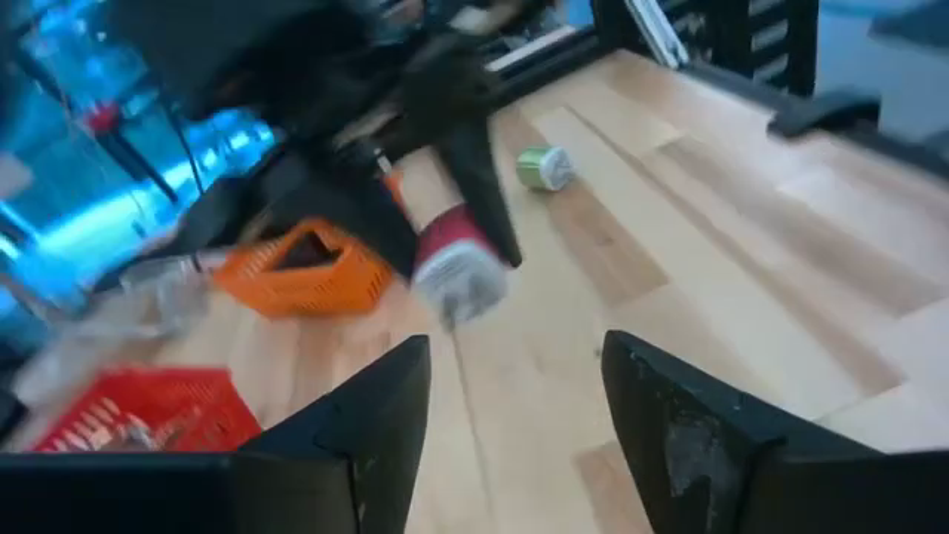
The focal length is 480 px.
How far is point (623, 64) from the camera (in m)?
0.53
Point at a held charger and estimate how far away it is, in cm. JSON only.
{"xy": [451, 266], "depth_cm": 16.3}
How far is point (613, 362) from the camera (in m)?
0.10
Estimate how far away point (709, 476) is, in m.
0.07
